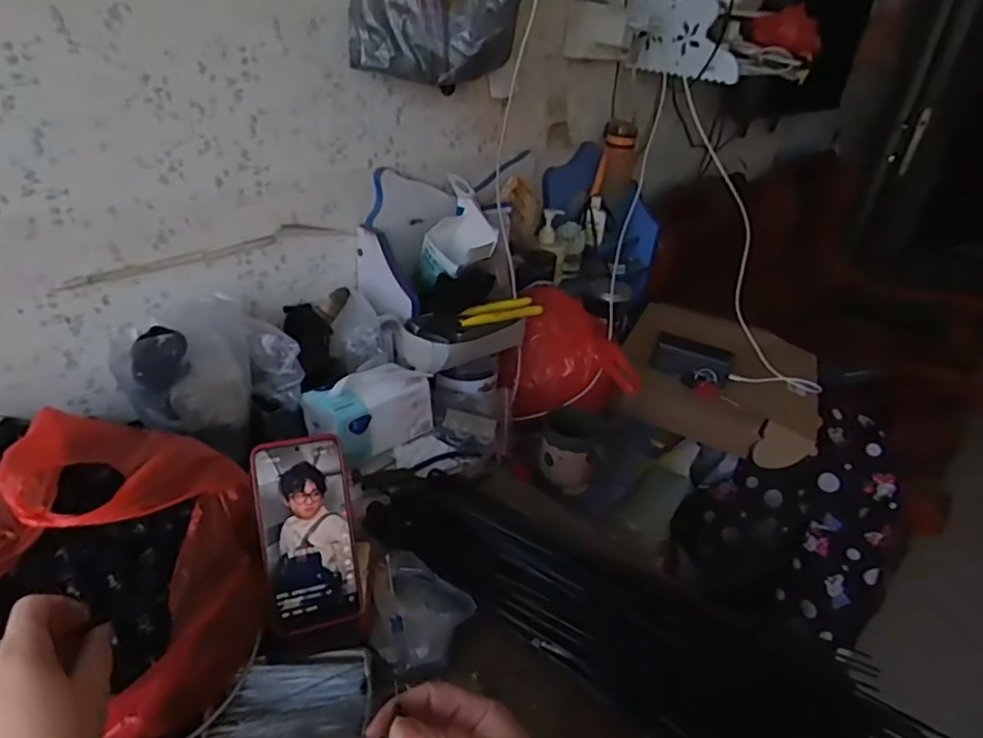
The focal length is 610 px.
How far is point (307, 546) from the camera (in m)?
0.531
